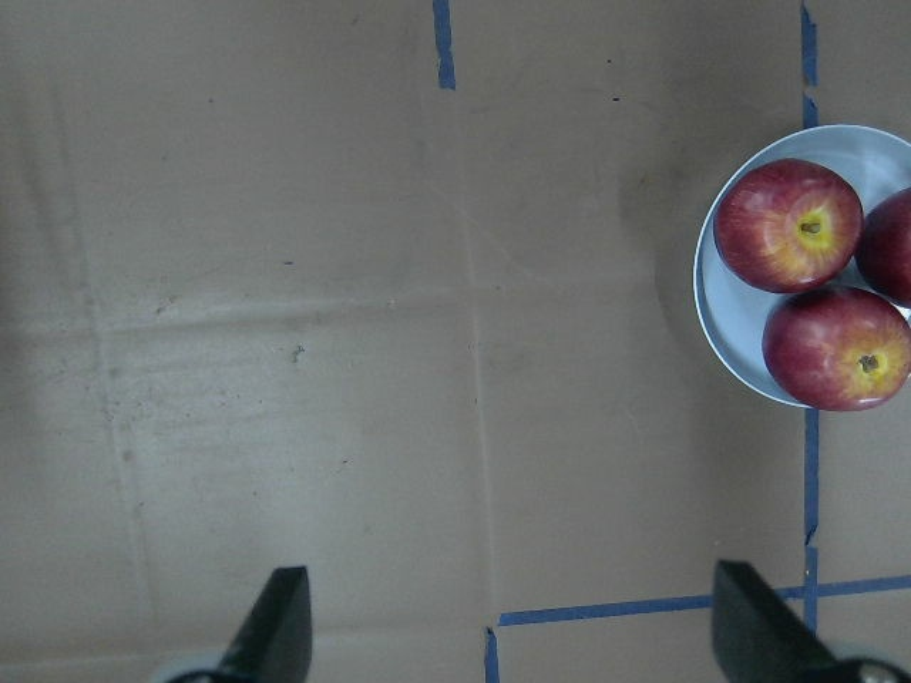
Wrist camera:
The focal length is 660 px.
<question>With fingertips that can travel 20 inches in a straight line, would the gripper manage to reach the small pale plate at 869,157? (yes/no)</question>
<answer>yes</answer>
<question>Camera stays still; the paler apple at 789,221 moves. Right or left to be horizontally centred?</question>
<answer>left</answer>
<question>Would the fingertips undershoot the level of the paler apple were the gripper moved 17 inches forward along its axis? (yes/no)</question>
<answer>no</answer>
